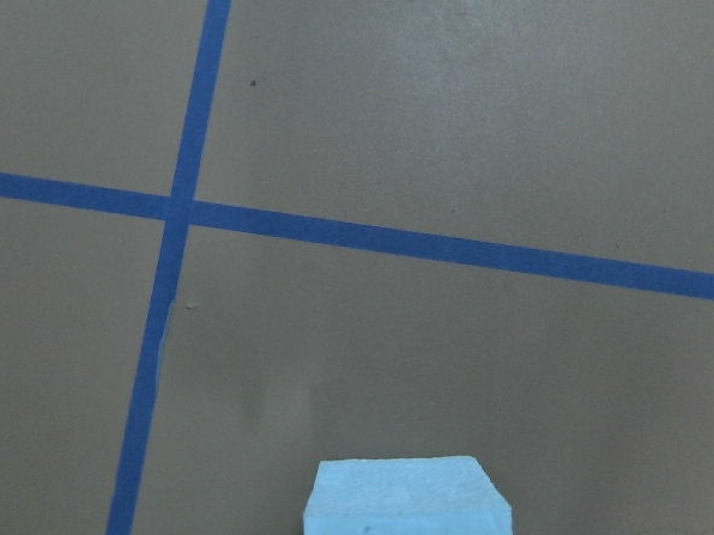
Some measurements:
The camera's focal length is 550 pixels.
does the surface at column 411, row 480 sit closer to the lens than the surface at column 286, row 71 does
(a) No (b) Yes

(b) Yes

Let me know the depth of the surface at column 654, row 159.
(a) 22.3 cm (b) 48.0 cm

(a) 22.3 cm

Can you tell me whether the surface at column 48, row 327 or the surface at column 370, row 496 is closer to the camera?
(a) the surface at column 370, row 496 (b) the surface at column 48, row 327

(a) the surface at column 370, row 496

From the surface at column 473, row 101, how far is the surface at column 411, row 480?
(a) 54.8 cm (b) 28.6 cm (c) 14.9 cm

(c) 14.9 cm

Could you estimate how far the surface at column 473, row 101 is from the camera?
(a) 10.4 cm (b) 49.7 cm (c) 22.7 cm

(c) 22.7 cm

Need depth of the surface at column 101, row 340 from the camera.
(a) 225.3 cm (b) 22.4 cm (c) 104.4 cm (d) 48.4 cm

(b) 22.4 cm

Give me the direct distance from the surface at column 48, row 327 to the surface at column 654, row 159.
(a) 39.7 cm (b) 25.6 cm (c) 16.5 cm

(b) 25.6 cm

